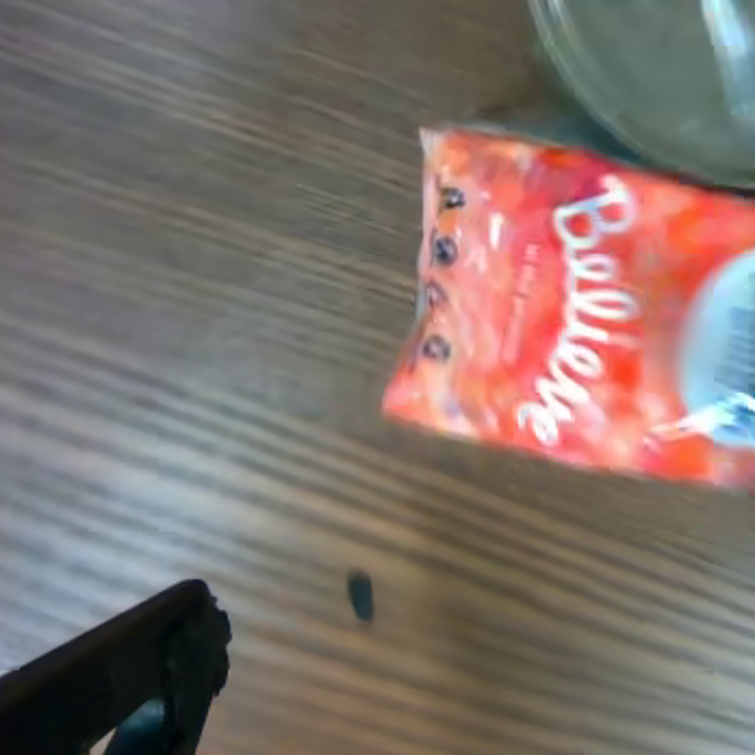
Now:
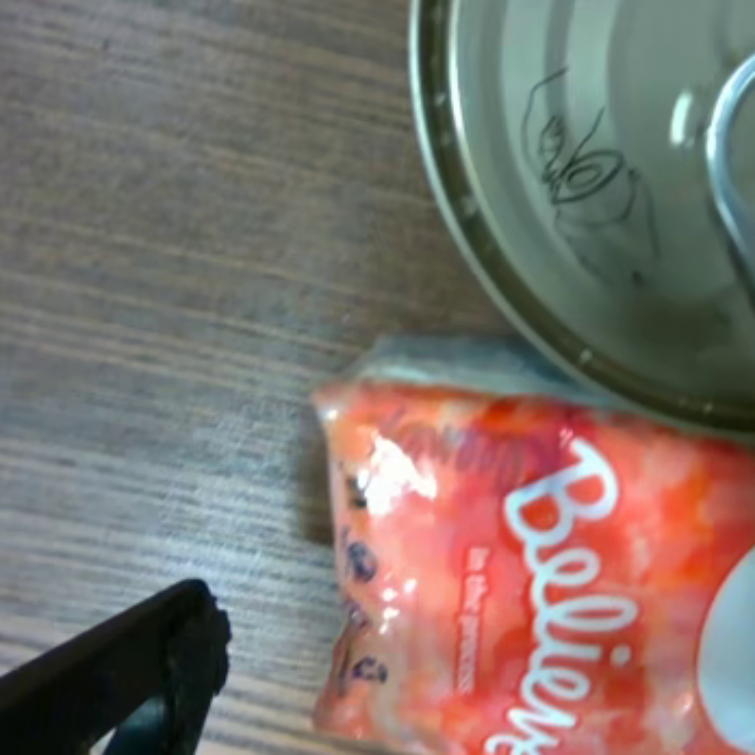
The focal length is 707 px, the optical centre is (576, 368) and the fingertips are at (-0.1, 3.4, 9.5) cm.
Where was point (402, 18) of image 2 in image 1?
out of view
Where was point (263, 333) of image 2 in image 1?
[347, 122]
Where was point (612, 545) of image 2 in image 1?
[627, 253]
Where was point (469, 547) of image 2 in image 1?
[526, 244]
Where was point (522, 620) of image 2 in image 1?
[557, 304]
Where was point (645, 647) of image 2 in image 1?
[643, 335]
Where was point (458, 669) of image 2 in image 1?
[506, 340]
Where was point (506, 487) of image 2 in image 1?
[556, 202]
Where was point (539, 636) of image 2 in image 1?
[568, 319]
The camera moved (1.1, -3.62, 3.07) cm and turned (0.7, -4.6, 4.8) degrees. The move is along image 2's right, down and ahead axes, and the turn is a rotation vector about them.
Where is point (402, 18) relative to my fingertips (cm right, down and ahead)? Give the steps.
In image 1: out of view, so can't triangulate
Depth by eye: about 9.6 cm
Right of the camera = (x - centre x) * depth / focal length = (402 - 576) * 9.6 / 707 = -2.4 cm
Down from the camera = (y - centre y) * depth / focal length = (18 - 368) * 9.6 / 707 = -4.8 cm
Offset = (right, down, depth) - fingertips = (-2.4, -4.8, 9.6) - (-0.1, 3.4, 9.5) = (-2.3, -8.2, 0.1) cm
Is that point where the fingertips would close? no
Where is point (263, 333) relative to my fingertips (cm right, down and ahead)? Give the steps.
In image 1: (347, 122)
Lens distortion: small
Without the rotation = (347, 122) rotated by (-0.7, 4.6, -4.8) degrees = (390, 154)
Parallax in y = 154 - 333 = -179 px
Pixels from centre = 154 - 368 = -214 px
Depth = (focal length * move down - pixels from centre * move ahead) / parallax = (707 * (-3.62) - (-214) * 3.07) / (-179) = (-2559.34 - (-656.98)) / (-179) = -1902.36 / (-179) = 10.6 cm
Right of the camera = (x - centre x) * depth / focal length = (263 - 576) * 10.6 / 707 = -4.7 cm
Down from the camera = (y - centre y) * depth / focal length = (333 - 368) * 10.6 / 707 = -0.5 cm
Offset = (right, down, depth) - fingertips = (-4.7, -0.5, 10.6) - (-0.1, 3.4, 9.5) = (-4.6, -3.9, 1.1) cm
Is that point where the fingertips would close? no
